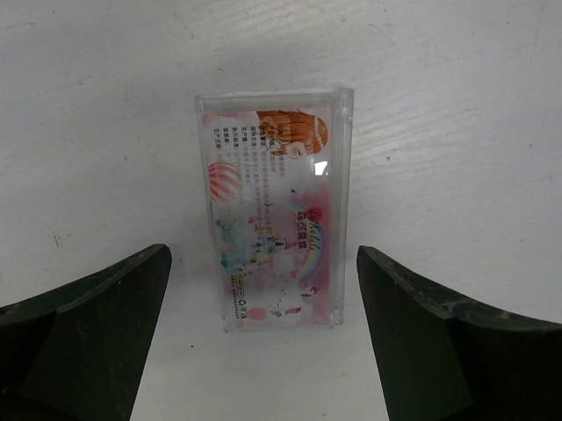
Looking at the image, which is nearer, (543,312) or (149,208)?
(149,208)

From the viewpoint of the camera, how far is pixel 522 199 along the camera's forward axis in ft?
0.54

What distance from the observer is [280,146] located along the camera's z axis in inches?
5.46

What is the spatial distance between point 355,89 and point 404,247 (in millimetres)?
83

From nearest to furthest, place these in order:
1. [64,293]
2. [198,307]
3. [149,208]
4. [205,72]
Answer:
[64,293]
[205,72]
[149,208]
[198,307]

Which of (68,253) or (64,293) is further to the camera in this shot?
(68,253)

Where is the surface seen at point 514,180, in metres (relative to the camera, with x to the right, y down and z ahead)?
(0.113, -0.016, 0.161)

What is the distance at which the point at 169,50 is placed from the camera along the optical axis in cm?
13.6

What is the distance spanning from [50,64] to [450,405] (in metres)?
0.17

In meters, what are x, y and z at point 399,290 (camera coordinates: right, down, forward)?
(0.036, 0.022, 0.099)

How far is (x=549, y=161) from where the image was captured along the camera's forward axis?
0.16m

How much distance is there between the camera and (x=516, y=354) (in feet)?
0.17

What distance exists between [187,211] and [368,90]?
97 millimetres

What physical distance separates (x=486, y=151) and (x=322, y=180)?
0.08 metres

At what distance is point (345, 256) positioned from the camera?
0.18 metres

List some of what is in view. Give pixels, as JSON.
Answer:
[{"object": "flat clear-pink palette", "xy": [274, 210]}]

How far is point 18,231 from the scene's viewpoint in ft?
0.55

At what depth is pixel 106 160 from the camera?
0.503 ft
